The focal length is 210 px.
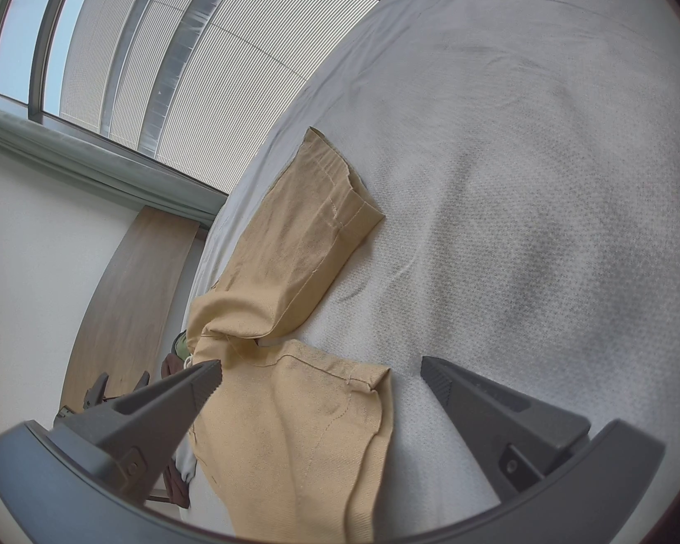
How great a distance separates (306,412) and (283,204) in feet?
0.74

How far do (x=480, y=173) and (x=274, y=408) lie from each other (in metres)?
0.19

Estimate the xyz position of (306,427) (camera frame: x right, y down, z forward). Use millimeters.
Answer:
(-18, 90, 108)

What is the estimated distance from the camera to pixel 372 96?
193 mm

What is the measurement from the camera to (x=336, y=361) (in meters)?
0.12

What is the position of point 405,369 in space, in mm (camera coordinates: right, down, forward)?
(30, 44, 90)

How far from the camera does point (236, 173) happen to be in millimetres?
1087

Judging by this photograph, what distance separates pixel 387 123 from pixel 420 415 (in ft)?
0.66

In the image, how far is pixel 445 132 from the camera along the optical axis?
10.6cm

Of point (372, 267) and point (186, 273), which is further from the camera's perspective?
point (186, 273)

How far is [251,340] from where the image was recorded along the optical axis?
19.1 cm

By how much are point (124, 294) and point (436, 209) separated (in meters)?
1.26

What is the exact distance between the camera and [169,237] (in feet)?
3.30

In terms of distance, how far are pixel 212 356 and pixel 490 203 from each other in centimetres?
25.4

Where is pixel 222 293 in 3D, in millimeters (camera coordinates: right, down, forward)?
(-136, 26, 227)

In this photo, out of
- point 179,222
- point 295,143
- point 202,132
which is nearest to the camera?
point 295,143

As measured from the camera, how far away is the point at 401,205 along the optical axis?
0.389 feet

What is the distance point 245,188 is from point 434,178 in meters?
0.75

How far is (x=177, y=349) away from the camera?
1.401ft

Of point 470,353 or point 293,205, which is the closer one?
point 470,353

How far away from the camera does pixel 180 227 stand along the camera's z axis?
1.08m

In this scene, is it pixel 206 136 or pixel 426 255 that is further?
pixel 206 136

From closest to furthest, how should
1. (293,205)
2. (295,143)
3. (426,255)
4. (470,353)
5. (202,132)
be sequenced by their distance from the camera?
(470,353) < (426,255) < (293,205) < (295,143) < (202,132)
